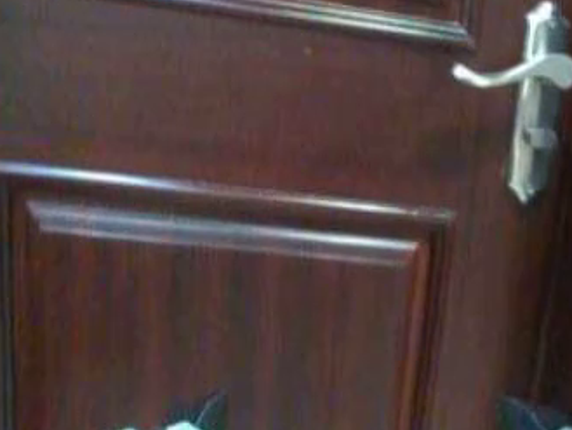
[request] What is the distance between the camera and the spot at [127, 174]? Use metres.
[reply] 0.547 m.
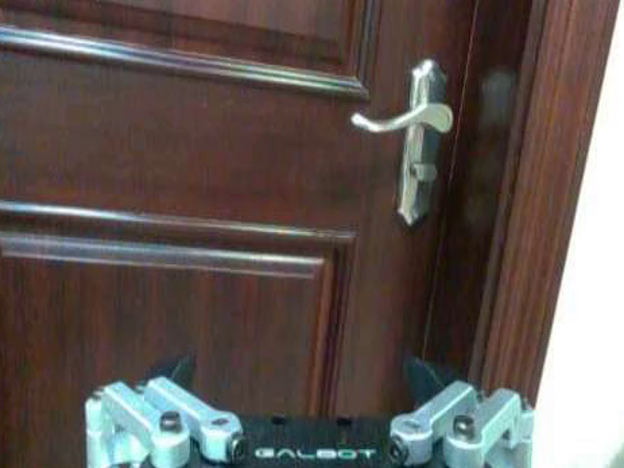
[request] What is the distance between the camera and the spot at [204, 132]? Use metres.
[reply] 0.479 m.
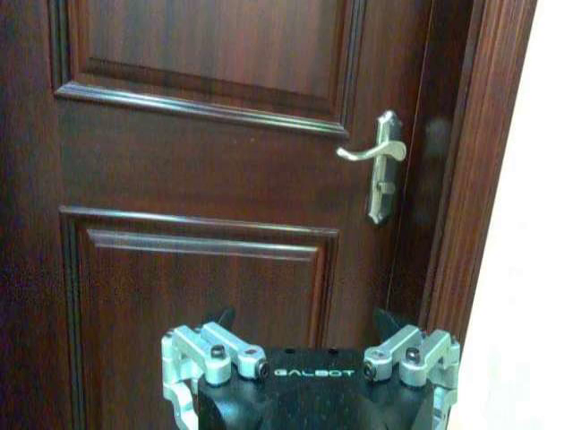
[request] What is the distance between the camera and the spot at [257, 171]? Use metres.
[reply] 0.479 m.
